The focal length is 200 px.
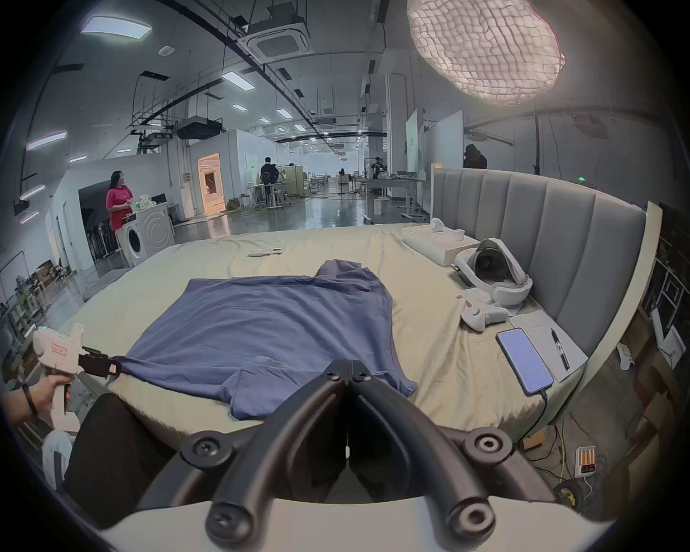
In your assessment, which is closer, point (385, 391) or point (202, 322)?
point (385, 391)

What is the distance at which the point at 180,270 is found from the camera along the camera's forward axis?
748 millimetres

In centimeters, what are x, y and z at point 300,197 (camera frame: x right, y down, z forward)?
(-147.7, -265.1, 646.5)

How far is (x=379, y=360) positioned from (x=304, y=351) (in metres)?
0.144

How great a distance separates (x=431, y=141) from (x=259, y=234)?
3711 millimetres

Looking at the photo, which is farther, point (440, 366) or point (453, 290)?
point (453, 290)

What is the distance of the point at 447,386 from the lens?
0.277m

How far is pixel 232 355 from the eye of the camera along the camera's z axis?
0.348 metres

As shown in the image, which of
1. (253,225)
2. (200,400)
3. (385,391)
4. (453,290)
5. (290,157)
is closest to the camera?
(385,391)

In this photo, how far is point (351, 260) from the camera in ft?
2.422

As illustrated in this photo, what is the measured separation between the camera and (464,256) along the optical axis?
22.57 inches

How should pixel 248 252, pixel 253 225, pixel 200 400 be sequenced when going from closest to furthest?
1. pixel 200 400
2. pixel 248 252
3. pixel 253 225

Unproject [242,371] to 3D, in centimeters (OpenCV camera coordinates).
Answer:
(-16.7, 15.6, 28.4)

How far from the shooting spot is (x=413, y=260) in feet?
2.332

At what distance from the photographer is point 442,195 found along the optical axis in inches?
38.60

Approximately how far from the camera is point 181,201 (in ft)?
18.006

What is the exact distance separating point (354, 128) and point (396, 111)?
1.970 m

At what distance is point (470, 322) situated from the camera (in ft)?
1.264

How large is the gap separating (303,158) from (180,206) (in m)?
4.844

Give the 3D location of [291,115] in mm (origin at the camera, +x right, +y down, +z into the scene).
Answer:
(-1883, -5712, 5678)

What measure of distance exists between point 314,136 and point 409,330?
297.87 inches

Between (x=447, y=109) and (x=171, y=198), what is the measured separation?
32.898 feet

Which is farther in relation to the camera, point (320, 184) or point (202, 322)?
point (320, 184)
